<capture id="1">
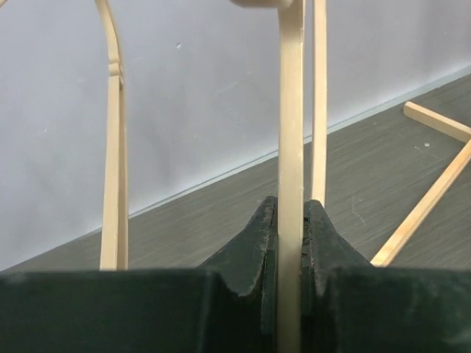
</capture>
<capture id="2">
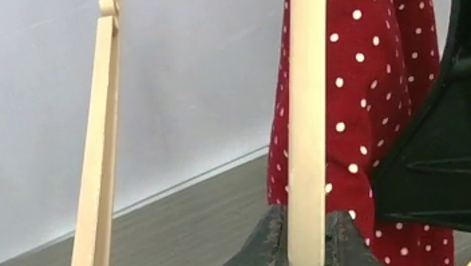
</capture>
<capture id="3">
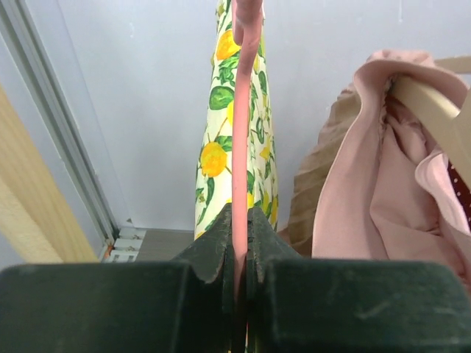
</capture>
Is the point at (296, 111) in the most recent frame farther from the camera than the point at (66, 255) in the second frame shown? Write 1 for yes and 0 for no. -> 0
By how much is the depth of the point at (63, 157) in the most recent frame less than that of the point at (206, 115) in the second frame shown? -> 4.0 in
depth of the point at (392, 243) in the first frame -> 18.4 in
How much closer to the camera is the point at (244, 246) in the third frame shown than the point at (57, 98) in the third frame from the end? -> 16.0 in
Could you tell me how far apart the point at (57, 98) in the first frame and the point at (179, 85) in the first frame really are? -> 5.7 in
